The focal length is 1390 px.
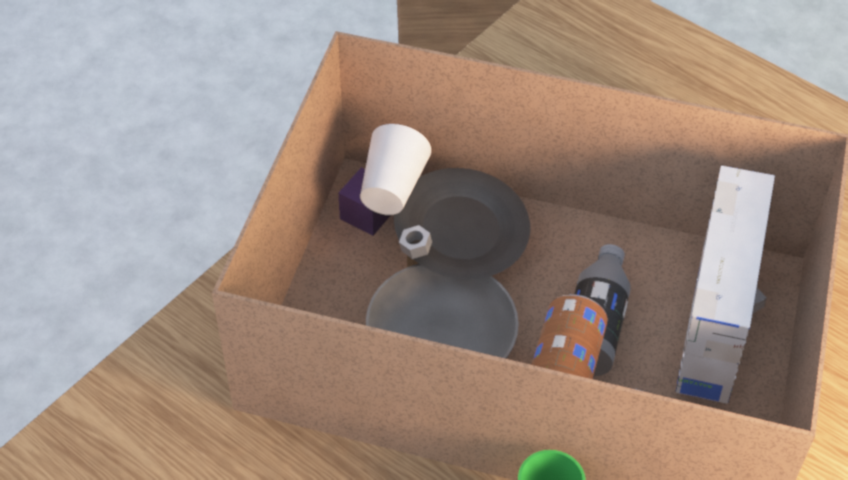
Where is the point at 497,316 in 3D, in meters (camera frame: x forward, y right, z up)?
(1.618, 0.086, -0.089)

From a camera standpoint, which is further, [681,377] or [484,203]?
[484,203]

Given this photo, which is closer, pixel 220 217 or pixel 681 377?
pixel 681 377

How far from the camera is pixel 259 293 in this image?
1548mm

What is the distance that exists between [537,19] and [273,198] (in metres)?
0.622

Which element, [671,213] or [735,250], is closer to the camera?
[735,250]

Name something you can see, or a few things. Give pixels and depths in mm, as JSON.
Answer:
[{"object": "cup", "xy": [393, 167], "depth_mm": 1616}, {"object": "plate", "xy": [466, 222], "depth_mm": 1662}]

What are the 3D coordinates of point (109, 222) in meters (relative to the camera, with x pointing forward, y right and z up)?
(2.957, -0.670, 0.037)

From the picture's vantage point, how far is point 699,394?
61.23 inches

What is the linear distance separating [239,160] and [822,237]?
175.0 centimetres

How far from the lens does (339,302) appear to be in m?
1.655

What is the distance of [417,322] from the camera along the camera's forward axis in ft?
5.356

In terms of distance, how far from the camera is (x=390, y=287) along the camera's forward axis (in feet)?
5.322

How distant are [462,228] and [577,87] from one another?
21.7cm

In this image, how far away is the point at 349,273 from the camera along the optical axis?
1.683 meters

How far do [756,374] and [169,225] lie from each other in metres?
1.651

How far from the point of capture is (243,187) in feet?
9.915

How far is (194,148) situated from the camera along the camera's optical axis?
3.093 meters
